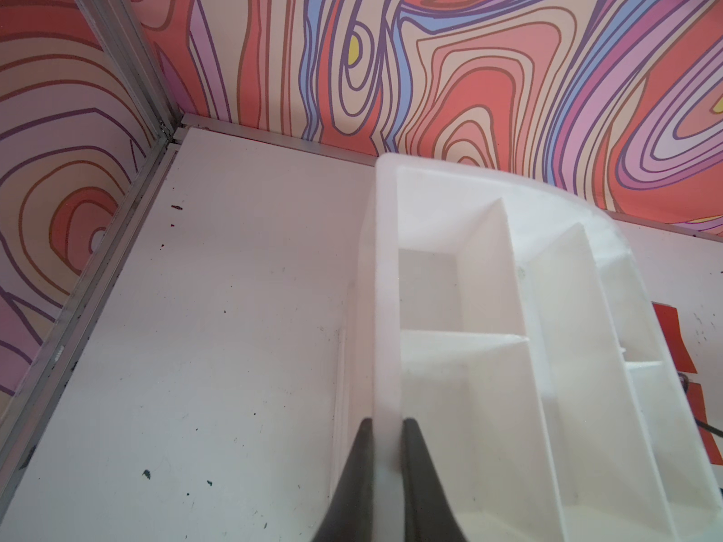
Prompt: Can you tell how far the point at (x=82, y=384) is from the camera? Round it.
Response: 32 cm

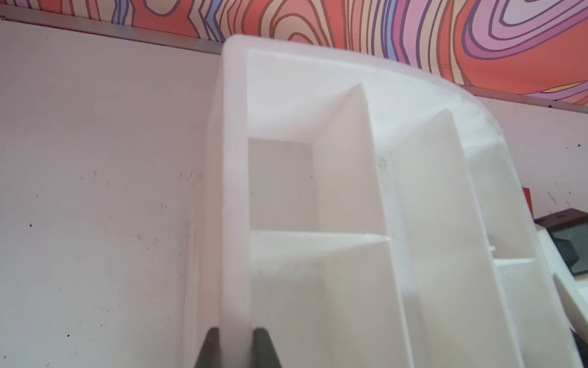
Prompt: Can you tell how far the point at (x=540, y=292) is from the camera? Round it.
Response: 18 cm

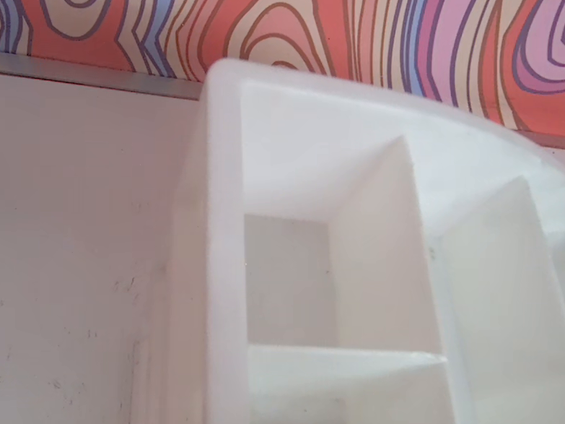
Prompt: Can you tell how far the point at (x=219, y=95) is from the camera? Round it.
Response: 12 cm

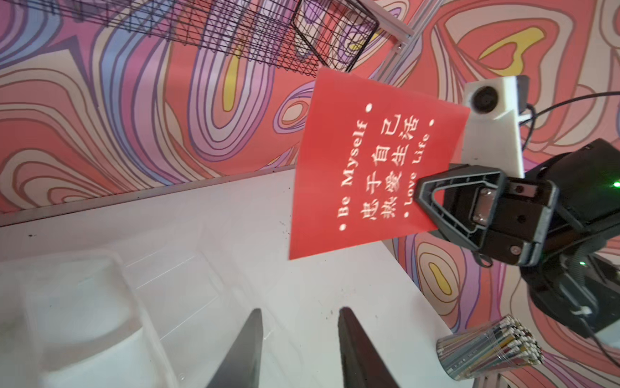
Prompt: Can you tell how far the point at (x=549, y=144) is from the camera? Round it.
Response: 53 cm

